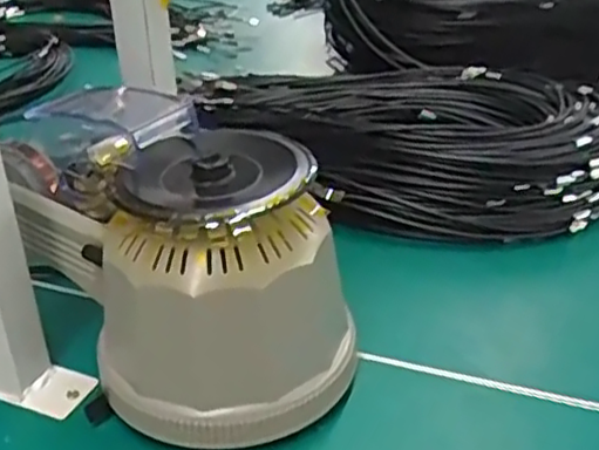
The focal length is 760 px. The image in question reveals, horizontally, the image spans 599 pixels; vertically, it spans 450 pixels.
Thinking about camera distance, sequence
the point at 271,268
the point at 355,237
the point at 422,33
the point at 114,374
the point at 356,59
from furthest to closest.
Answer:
1. the point at 356,59
2. the point at 422,33
3. the point at 355,237
4. the point at 114,374
5. the point at 271,268

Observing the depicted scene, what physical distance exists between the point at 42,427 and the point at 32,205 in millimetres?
141

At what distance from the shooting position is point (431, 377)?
1.604 ft

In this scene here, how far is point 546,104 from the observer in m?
0.739

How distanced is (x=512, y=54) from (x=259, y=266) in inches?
26.21

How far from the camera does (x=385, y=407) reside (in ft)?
1.552

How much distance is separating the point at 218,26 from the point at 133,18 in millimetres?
647

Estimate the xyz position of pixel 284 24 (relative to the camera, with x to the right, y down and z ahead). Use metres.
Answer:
(-0.027, -0.347, 1.304)

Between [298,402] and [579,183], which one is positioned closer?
[298,402]

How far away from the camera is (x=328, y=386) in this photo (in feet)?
1.463

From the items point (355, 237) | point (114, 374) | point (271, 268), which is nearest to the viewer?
point (271, 268)

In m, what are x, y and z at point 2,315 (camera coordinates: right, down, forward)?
(-0.178, 0.055, 0.446)

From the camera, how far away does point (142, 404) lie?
43.2 cm

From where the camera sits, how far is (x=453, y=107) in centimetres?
79.4

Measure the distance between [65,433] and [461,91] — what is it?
53.9 centimetres

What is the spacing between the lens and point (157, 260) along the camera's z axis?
15.89 inches

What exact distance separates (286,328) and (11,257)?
169mm

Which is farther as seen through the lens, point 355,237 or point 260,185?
point 355,237

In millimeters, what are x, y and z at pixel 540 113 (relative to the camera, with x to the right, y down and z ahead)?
(228, -106, 732)

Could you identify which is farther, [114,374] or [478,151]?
[478,151]

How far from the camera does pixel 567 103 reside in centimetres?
72.5

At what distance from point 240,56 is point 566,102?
51.8cm

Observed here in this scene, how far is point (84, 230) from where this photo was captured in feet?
1.536
